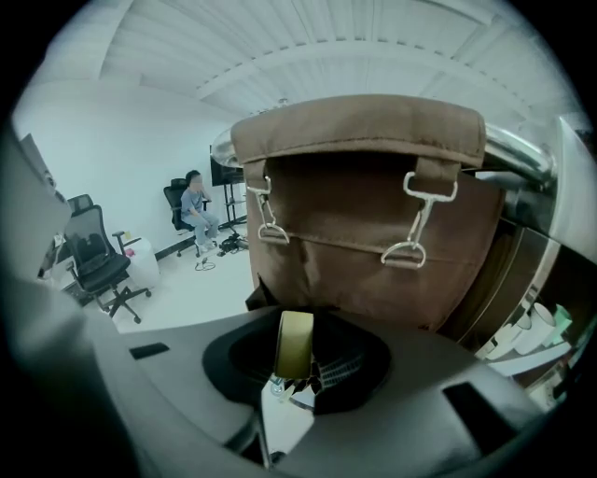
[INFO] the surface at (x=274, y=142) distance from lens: 7.5 cm
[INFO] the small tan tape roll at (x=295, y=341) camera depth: 7.8 cm
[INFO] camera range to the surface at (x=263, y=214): 11.4 cm
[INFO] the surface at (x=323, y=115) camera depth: 6.0 cm
